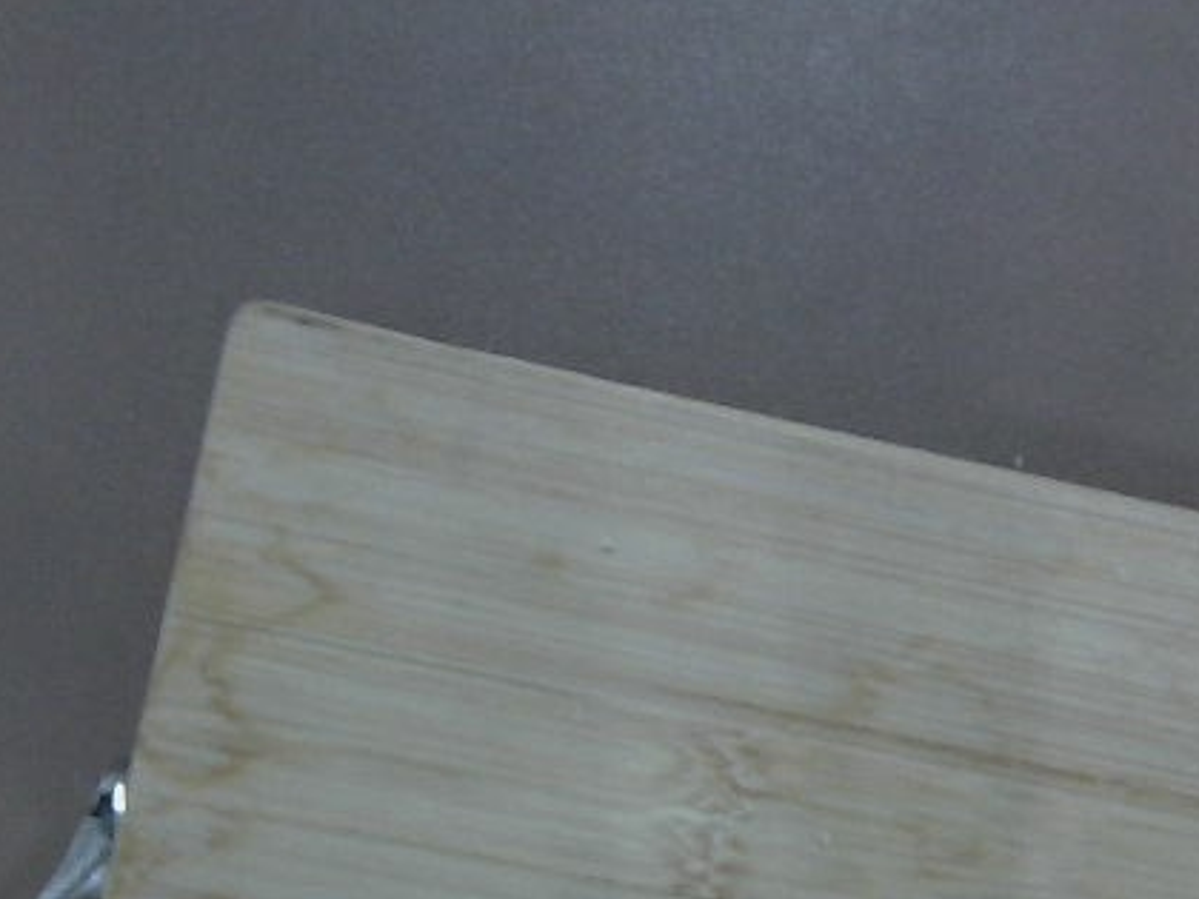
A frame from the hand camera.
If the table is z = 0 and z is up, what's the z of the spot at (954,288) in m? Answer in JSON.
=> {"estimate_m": 0.000}
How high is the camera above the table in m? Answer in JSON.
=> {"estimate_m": 0.182}
